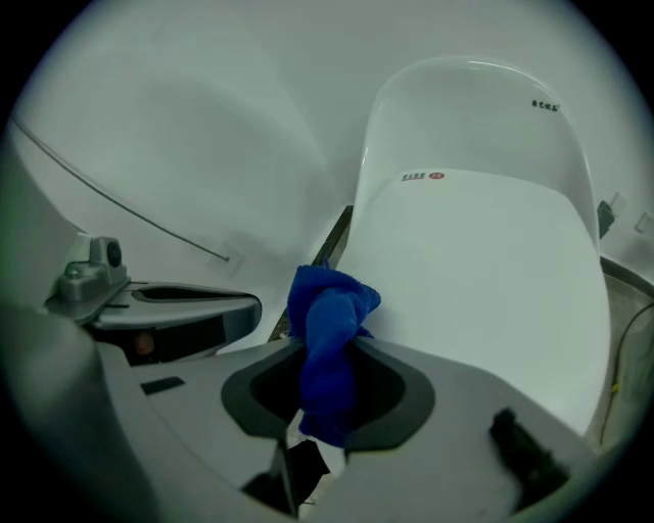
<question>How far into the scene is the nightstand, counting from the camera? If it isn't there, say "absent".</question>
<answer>absent</answer>
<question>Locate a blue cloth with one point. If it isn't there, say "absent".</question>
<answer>(328,305)</answer>
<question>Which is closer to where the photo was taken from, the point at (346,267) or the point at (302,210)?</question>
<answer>the point at (346,267)</answer>
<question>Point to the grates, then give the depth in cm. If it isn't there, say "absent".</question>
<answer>absent</answer>
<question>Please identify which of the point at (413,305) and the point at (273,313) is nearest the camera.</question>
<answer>the point at (413,305)</answer>
